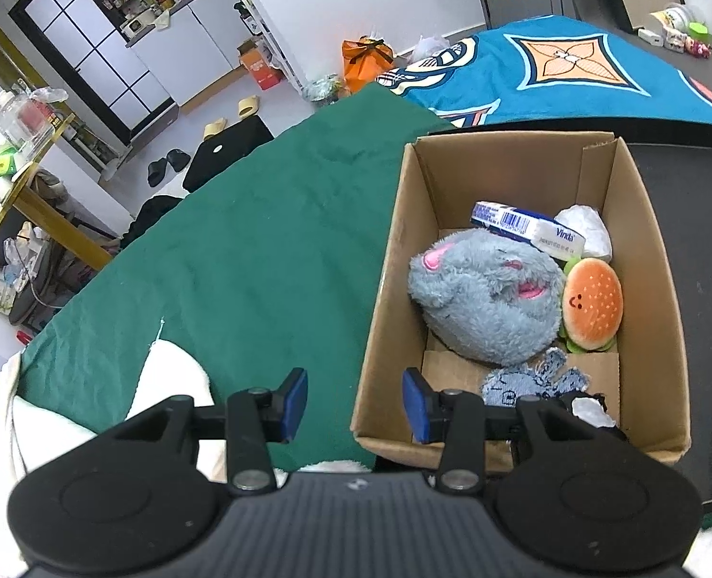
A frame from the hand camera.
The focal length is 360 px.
**Question:** So how far away from us is the white wad near <586, 224> in this picture (mm)?
**Answer:** 212

**Question:** Camera-to-green cloth near <247, 269> range (mm)?
**Answer:** 388

**Question:** From the camera's point of view, is the grey plush near <484, 301> more than 80 millimetres away? True or false?
**Answer:** True

**Question:** Can you tell if the tissue pack near <527, 224> is more than 400 millimetres away from the camera? True or false?
**Answer:** False

**Question:** Can you tell how far the burger plush near <592, 309> is from the camera (mm)?
**Answer:** 184

**Question:** How much farther off is the spot at <58, 206> than the cardboard box near <389, 269> (mm)?
**Answer:** 897

**Question:** What's the camera's distance to the spot at <515, 394> (mm)?
**Answer:** 185

